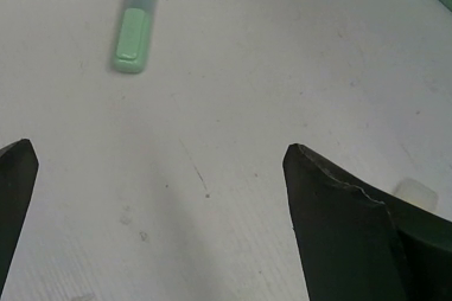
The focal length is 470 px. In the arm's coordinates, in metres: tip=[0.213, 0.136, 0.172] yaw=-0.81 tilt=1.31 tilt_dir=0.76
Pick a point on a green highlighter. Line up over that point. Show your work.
Green highlighter: pixel (132, 52)
Where the gripper would land: (166, 231)
Gap right in the image: about -0.026 m
Gap up in the image: about 0.120 m
Image right, in the arm's axes = (cos(yaw), sin(yaw)) = (cos(-0.81), sin(-0.81)) = (0.689, -0.724)
Image up, in the arm's axes = (-sin(yaw), cos(yaw)) = (0.724, 0.689)
Move = gap right * image right + gap up * image up = -0.026 * (0.689, -0.724) + 0.120 * (0.724, 0.689) = (0.069, 0.102) m
Goal = tip + move = (0.213, 0.136) + (0.069, 0.102) = (0.282, 0.238) m
Distance to move = sqrt(0.069^2 + 0.102^2) = 0.123 m
Lined up before moving (within 0.02 m)? 0.123 >= 0.02, so no
